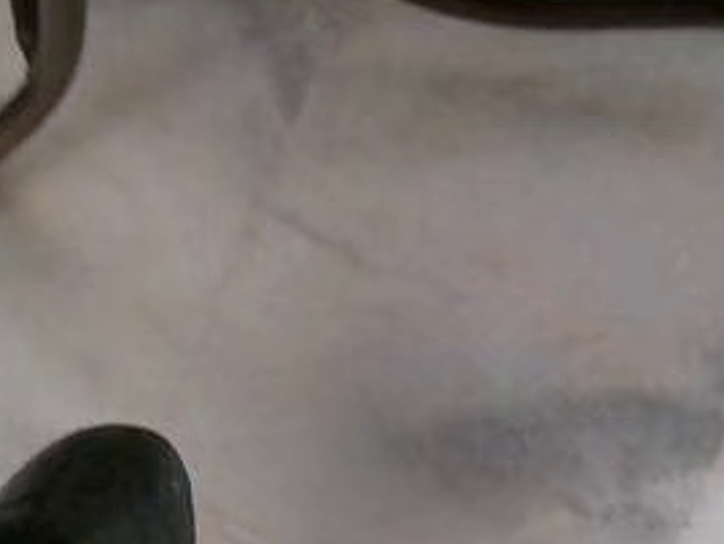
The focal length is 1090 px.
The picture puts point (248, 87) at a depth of 0.717 m.
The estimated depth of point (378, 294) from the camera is 0.666 m.
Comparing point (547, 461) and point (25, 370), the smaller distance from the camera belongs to point (547, 461).
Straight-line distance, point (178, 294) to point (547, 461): 0.255 m.
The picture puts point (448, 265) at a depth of 0.659 m.
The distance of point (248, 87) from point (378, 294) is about 0.162 m.
